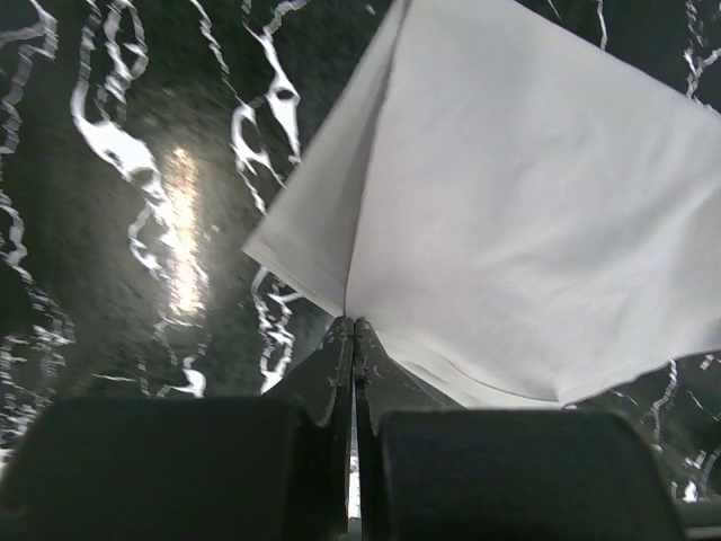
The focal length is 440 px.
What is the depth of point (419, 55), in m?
0.164
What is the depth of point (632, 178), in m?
0.189
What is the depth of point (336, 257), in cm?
18.2
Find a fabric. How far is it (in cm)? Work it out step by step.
Location: (526, 216)
Edge pixels: (430, 382), (624, 64)
Span in the image = sqrt((624 - 430)**2 + (382 - 64)**2) = 373 px
True span ~ 15.8 cm
Depth = focal length * true span / span in the image = 440 * 15.8 / 373 = 18.6 cm
